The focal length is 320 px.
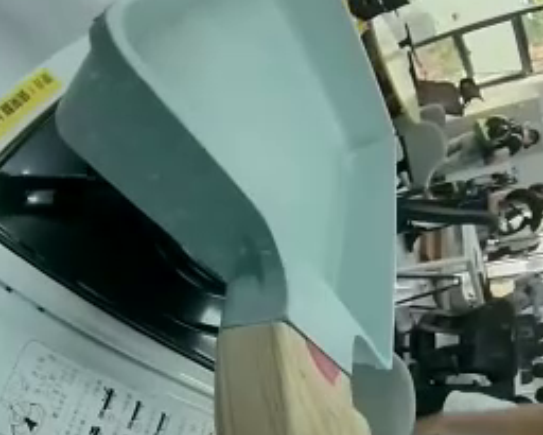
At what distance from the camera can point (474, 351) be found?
62.20 inches

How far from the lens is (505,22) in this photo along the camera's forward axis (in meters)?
3.378

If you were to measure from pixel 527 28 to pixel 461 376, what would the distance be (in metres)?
4.418

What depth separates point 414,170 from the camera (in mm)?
1814

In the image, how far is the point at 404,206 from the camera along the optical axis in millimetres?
1187

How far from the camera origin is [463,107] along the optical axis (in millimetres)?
2204

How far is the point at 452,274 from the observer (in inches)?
96.28

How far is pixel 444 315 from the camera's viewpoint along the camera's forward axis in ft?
6.124

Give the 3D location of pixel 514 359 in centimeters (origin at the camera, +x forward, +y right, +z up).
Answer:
(139.5, 139.7, -76.1)

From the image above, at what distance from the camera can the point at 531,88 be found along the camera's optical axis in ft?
11.405

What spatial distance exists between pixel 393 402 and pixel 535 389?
8.326 ft

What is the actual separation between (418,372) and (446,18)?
435.0 centimetres

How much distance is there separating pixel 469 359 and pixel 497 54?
421.0 centimetres

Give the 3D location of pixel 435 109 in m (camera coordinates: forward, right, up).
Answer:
(2.052, 1.085, 0.788)
